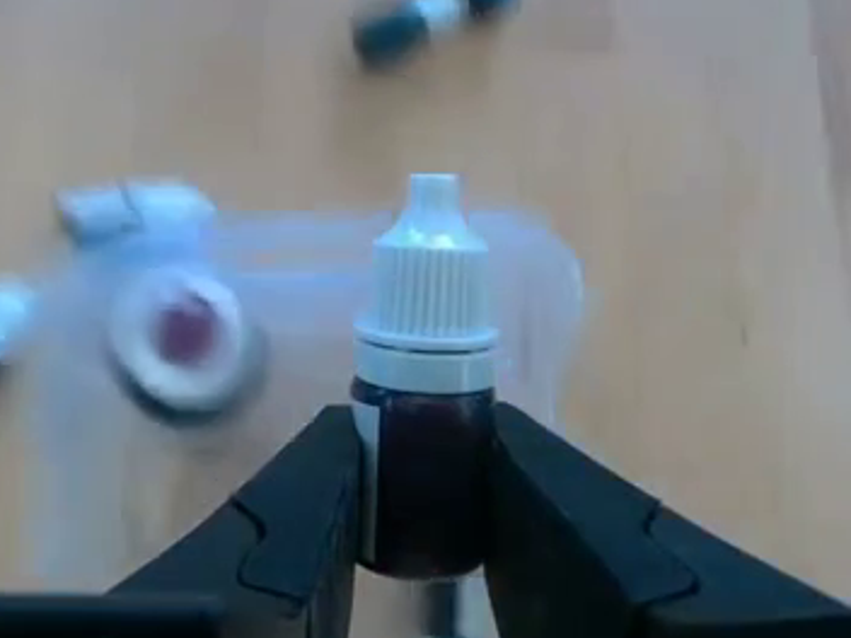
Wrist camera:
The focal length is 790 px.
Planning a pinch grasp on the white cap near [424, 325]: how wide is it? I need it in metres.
0.014 metres
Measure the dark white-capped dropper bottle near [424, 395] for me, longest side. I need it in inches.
2.0 inches
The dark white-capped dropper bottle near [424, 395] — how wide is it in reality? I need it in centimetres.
1.7 centimetres
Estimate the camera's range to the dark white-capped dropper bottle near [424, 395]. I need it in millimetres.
95 millimetres
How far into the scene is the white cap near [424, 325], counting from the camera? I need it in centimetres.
9.5 centimetres
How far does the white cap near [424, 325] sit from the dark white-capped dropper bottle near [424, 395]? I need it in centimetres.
0.8 centimetres
